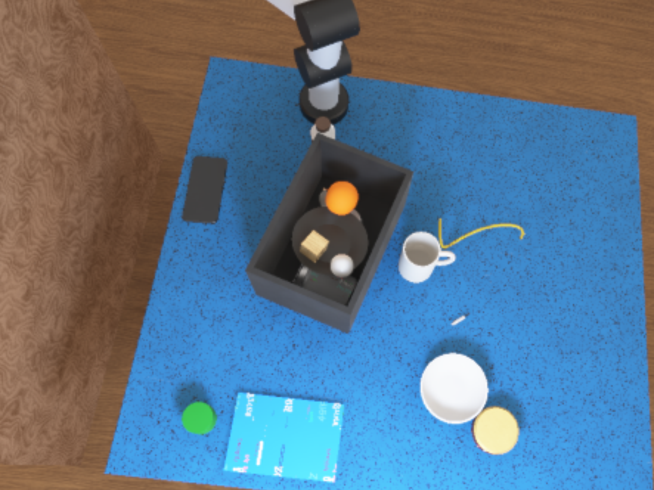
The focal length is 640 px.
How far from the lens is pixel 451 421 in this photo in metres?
1.179

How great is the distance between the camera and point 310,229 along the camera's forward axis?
4.129 ft

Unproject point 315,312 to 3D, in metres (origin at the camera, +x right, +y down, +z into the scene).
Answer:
(-0.020, 0.125, 1.211)

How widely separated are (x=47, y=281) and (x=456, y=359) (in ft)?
2.901

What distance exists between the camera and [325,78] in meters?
1.260

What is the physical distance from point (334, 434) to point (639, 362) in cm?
62.7

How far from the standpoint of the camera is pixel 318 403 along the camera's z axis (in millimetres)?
1219

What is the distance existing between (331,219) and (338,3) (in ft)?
1.337

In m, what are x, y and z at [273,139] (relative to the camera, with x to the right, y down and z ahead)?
(-0.114, -0.231, 1.411)

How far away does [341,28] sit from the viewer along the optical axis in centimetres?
110.1

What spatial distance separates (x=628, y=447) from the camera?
1188 mm

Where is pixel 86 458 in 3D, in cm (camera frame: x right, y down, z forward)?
(-62.4, 55.7, 178.8)

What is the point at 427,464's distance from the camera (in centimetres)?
118.9

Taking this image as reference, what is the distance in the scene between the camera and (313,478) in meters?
1.177

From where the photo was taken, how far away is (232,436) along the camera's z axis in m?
1.204

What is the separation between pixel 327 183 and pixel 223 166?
0.725ft

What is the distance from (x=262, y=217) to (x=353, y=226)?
207 millimetres
